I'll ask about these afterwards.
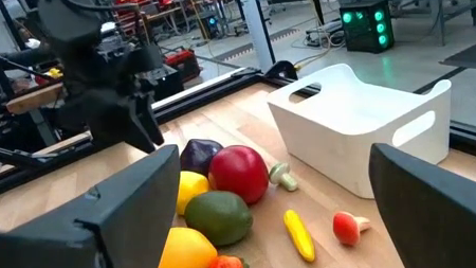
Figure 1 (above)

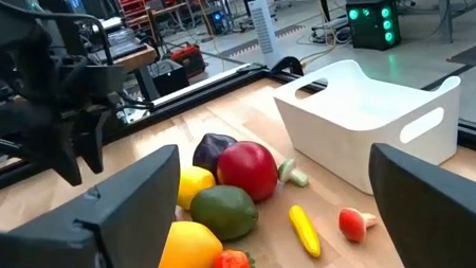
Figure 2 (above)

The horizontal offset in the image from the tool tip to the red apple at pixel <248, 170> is 0.005 metres to the left.
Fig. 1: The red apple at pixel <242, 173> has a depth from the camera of 0.375 metres.
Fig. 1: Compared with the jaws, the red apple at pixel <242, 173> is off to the left.
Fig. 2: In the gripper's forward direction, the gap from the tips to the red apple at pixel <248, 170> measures 0.229 metres.
